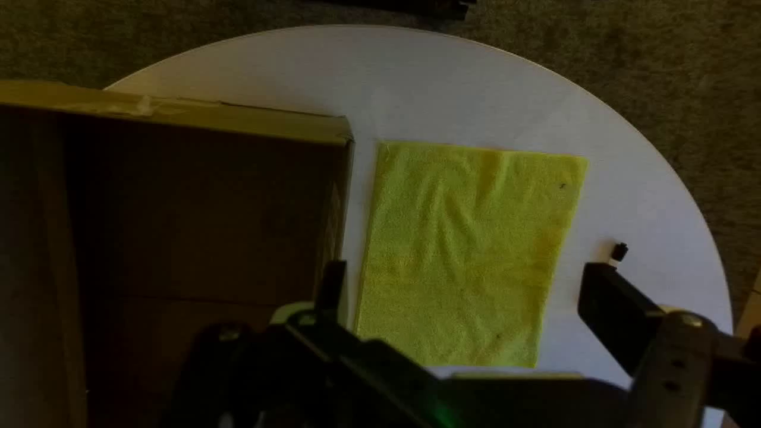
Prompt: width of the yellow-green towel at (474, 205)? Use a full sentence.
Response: The estimated width of the yellow-green towel at (474, 205) is 29.7 cm.

